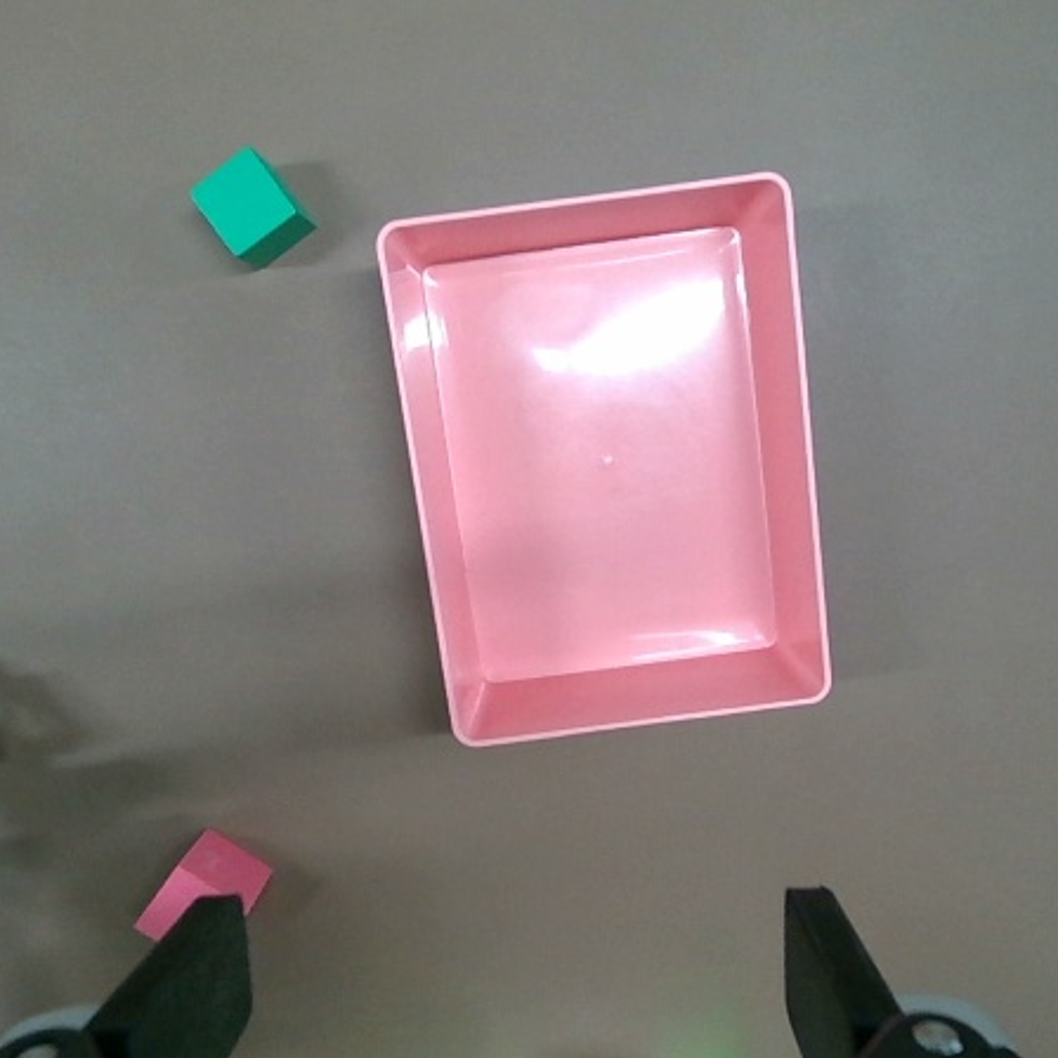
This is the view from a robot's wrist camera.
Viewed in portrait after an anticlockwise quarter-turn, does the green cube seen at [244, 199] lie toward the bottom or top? bottom
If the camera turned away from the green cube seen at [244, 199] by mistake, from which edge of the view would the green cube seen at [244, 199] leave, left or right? left
